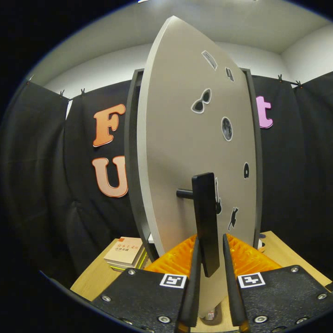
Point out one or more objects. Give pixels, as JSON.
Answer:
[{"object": "wooden table", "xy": [96, 277]}, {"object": "handle", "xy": [206, 216]}, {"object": "shoe cabinet door", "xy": [189, 152]}]

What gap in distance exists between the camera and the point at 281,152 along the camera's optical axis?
78.4cm

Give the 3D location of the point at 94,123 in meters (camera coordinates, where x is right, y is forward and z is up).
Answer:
(-0.519, 0.920, 0.333)

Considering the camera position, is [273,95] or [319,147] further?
[273,95]

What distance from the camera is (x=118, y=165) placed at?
88.5 cm

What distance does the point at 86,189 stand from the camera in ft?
3.064

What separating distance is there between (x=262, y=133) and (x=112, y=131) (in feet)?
3.143

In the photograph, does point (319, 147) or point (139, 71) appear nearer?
point (139, 71)

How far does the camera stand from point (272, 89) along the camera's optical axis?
30.64 inches

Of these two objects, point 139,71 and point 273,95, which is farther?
point 273,95

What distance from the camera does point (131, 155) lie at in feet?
1.376

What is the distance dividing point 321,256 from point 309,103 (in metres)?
1.333

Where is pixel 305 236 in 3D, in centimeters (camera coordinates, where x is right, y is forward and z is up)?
(98.7, 65.3, -62.0)

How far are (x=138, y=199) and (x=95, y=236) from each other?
819 mm

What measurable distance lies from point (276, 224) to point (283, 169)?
474 millimetres

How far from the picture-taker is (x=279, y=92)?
765mm

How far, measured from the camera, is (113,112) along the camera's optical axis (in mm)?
889

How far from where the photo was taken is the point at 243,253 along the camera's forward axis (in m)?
0.086
